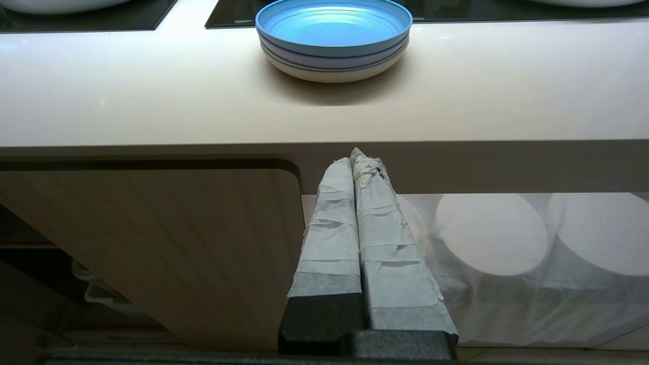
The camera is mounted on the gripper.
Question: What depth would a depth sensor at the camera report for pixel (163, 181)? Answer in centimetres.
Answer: 37.8 centimetres

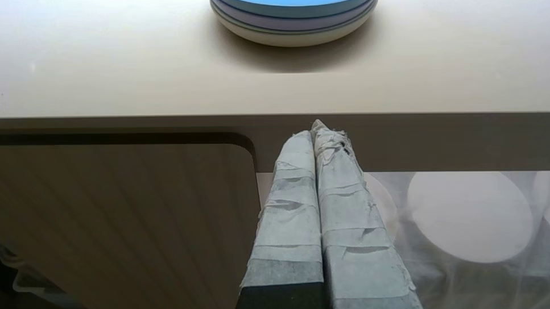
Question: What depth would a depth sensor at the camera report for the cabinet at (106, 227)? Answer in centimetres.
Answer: 49.4 centimetres

